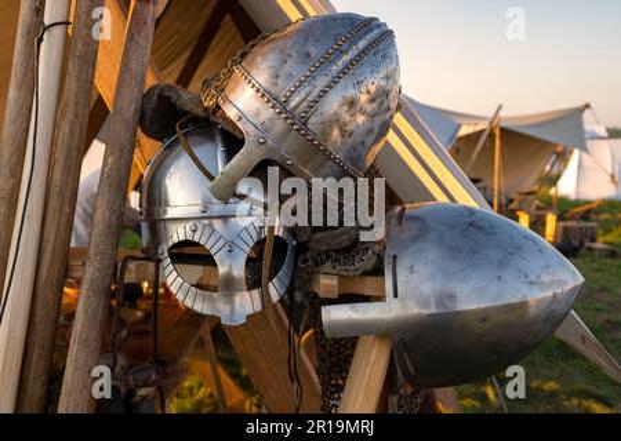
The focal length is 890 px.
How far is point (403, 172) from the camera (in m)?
1.404
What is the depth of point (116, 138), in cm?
108.1
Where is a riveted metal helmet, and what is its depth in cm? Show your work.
Position in the image: (462, 295)
Endpoints: (324, 320), (578, 273)
Size in pixels = √((578 − 324)² + (320 − 273)²) = 258 px
Physical size ≈ 30.0 cm
Depth = focal length × physical size / size in pixels = 890 × 30.0 / 258 = 103.5 cm
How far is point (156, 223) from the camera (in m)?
1.080
